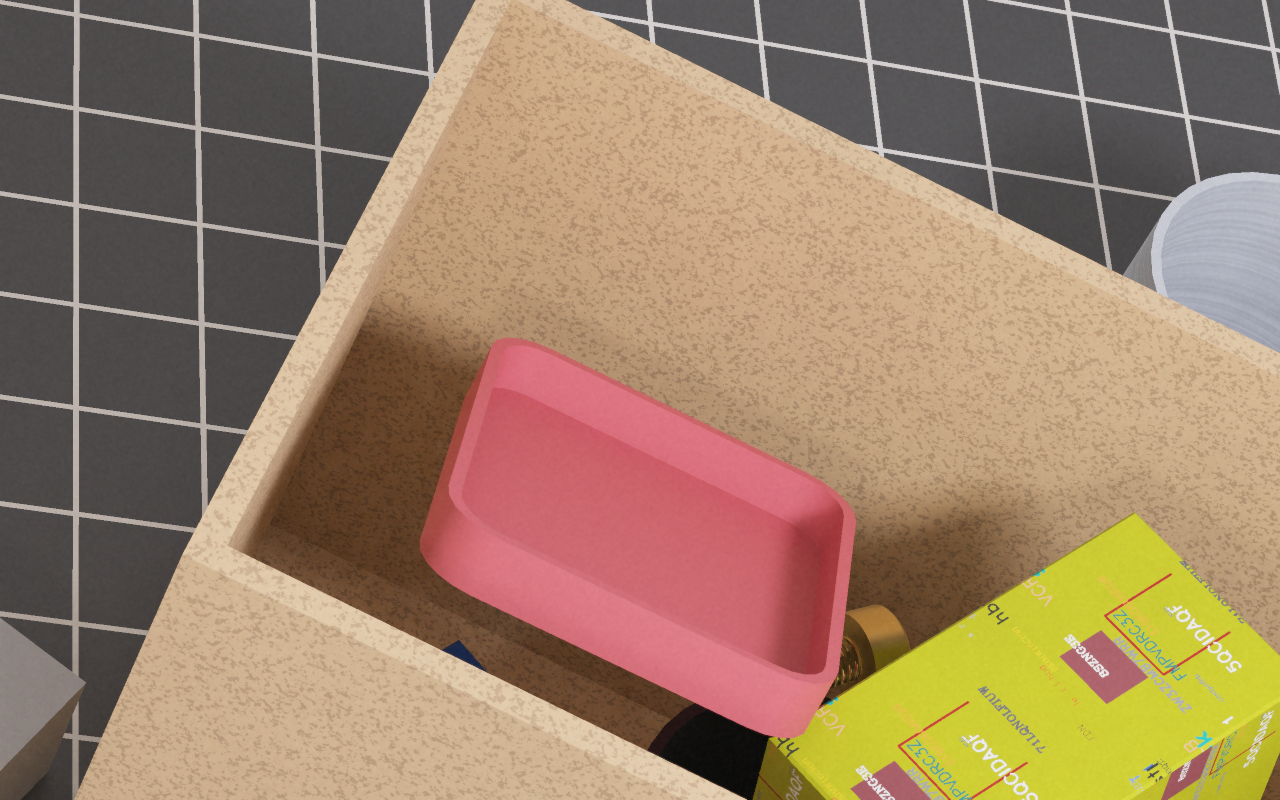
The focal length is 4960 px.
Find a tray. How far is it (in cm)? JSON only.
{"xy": [644, 538], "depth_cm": 116.1}
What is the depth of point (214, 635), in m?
1.05
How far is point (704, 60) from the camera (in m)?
1.49
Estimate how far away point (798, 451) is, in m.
1.25
